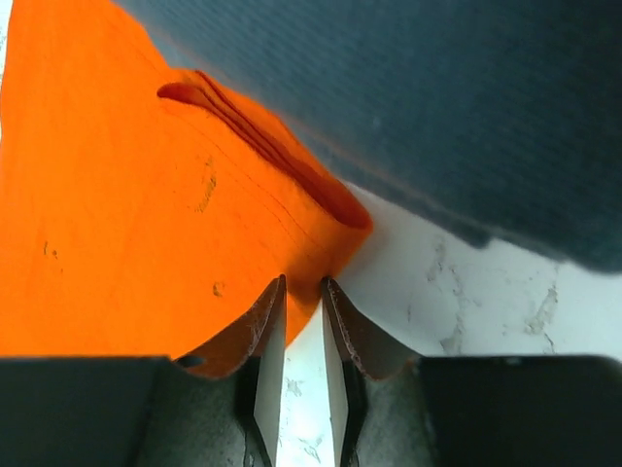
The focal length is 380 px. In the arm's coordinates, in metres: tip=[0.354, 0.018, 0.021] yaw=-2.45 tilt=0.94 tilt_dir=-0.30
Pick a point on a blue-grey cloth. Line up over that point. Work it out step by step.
Blue-grey cloth: pixel (438, 96)
Spot straight below the gripper: (309, 285)
Offset right in the picture ≈ 0.048 m
Offset up in the picture ≈ 0.066 m
Picture right, in the arm's axes = (cos(yaw), sin(yaw)) = (cos(-2.45), sin(-2.45)) = (-0.770, -0.638)
Picture up, in the arm's axes = (-sin(yaw), cos(yaw)) = (0.638, -0.770)
Move = offset right × picture right + offset up × picture up = 0.048 × (-0.770, -0.638) + 0.066 × (0.638, -0.770) = (0.005, -0.081) m
Goal = tip + move = (0.354, 0.018) + (0.005, -0.081) = (0.359, -0.063) m
Distance to move = √(0.005² + (-0.081)²) = 0.081 m
Lined up before the move (within 0.02 m)? 0.081 ≥ 0.02, so no
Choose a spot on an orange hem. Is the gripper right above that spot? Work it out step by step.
Orange hem: pixel (321, 259)
Spot straight below the gripper: (309, 285)
Offset right in the picture ≈ 0.005 m
Offset up in the picture ≈ 0.011 m
Picture right, in the arm's axes = (cos(yaw), sin(yaw)) = (cos(-2.45), sin(-2.45)) = (-0.770, -0.638)
Picture up, in the arm's axes = (-sin(yaw), cos(yaw)) = (0.638, -0.770)
Move = offset right × picture right + offset up × picture up = 0.005 × (-0.770, -0.638) + 0.011 × (0.638, -0.770) = (0.003, -0.012) m
Goal = tip + move = (0.354, 0.018) + (0.003, -0.012) = (0.357, 0.006) m
Distance to move = √(0.003² + (-0.012)²) = 0.012 m
Lined up (within 0.02 m)? 0.012 < 0.02, so yes
